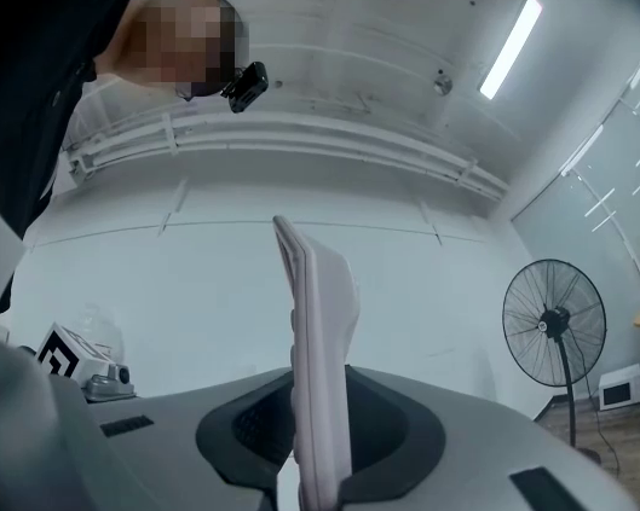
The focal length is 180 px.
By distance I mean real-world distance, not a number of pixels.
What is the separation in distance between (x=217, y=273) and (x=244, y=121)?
115.6cm

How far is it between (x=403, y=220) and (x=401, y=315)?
3.087 ft

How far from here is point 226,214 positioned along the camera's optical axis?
1394mm

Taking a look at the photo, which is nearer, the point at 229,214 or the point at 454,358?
the point at 454,358

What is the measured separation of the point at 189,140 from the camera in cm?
124.8

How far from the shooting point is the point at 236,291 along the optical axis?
105.7cm

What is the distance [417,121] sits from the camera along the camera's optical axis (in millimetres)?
1884

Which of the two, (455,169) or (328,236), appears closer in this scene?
(328,236)

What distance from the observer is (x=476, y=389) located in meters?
0.813

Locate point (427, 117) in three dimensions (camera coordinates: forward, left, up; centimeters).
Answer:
(182.4, -131.8, 178.2)

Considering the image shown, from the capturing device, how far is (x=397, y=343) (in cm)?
98.4

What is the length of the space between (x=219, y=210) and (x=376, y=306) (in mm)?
1419

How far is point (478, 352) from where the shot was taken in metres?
0.967

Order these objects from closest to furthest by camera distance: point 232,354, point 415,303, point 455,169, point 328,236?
point 232,354 → point 415,303 → point 328,236 → point 455,169

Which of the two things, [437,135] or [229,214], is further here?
[437,135]

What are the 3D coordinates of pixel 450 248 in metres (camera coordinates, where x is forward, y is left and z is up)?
(1.513, -1.242, 0.090)

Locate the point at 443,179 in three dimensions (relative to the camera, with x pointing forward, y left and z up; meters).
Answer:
(1.655, -1.293, 0.840)

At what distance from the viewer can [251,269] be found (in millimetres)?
1150

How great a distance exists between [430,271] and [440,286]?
153 mm

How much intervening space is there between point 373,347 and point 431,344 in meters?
0.422

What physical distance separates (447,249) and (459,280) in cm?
33.2

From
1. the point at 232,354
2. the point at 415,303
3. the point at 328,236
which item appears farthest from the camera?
the point at 328,236

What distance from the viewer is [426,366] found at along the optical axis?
2.988 ft
